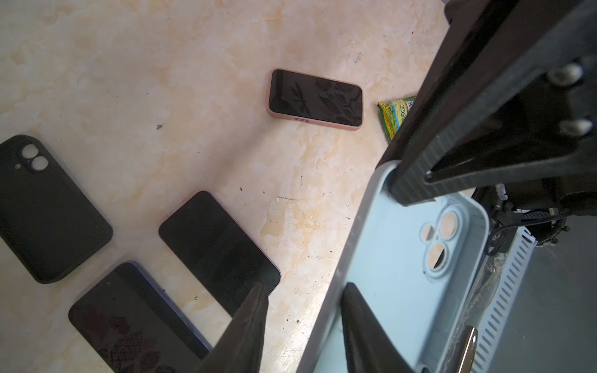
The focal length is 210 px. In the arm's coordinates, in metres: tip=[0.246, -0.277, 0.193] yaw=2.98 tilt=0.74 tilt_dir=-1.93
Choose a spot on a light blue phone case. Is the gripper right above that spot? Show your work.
Light blue phone case: pixel (397, 258)
Going straight down, the gripper lands at: (274, 258)
Error right in the picture ≈ 0.049 m
Error up in the picture ≈ 0.015 m
Picture right, in the arm's axes = (cos(yaw), sin(yaw)) = (cos(2.98), sin(2.98)) = (-0.987, 0.161)
Picture up, in the arm's axes = (-sin(yaw), cos(yaw)) = (-0.161, -0.987)
Move = error right × picture right + error up × picture up = 0.049 × (-0.987, 0.161) + 0.015 × (-0.161, -0.987) = (-0.051, -0.007) m
Goal = tip + move = (0.246, -0.277) + (-0.051, -0.007) = (0.195, -0.284) m
Length of the move = √((-0.051)² + (-0.007)²) = 0.051 m
Lined up (within 0.02 m)? 0.051 ≥ 0.02, so no
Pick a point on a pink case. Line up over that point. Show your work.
Pink case: pixel (315, 99)
Going straight down, the gripper lands at: (274, 258)
Error right in the picture ≈ 0.054 m
Error up in the picture ≈ 0.215 m
Picture right, in the arm's axes = (cos(yaw), sin(yaw)) = (cos(2.98), sin(2.98)) = (-0.987, 0.161)
Picture up, in the arm's axes = (-sin(yaw), cos(yaw)) = (-0.161, -0.987)
Move = error right × picture right + error up × picture up = 0.054 × (-0.987, 0.161) + 0.215 × (-0.161, -0.987) = (-0.088, -0.204) m
Goal = tip + move = (0.246, -0.277) + (-0.088, -0.204) = (0.158, -0.481) m
Length of the move = √((-0.088)² + (-0.204)²) = 0.222 m
Lined up before the move (within 0.02 m)? 0.222 ≥ 0.02, so no
